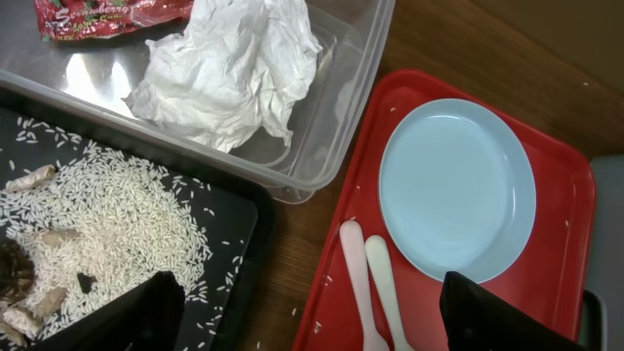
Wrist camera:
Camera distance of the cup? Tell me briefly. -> The camera can't see the cup from here.
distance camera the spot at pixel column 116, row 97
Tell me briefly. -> Roughly 10.3 inches.
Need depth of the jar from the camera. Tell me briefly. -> The camera can't see the jar from here.
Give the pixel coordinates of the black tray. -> column 234, row 214
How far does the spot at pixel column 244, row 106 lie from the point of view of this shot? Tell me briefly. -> Close to 10.0 inches.
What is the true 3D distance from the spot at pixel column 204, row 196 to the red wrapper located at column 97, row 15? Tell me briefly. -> Roughly 6.7 inches.
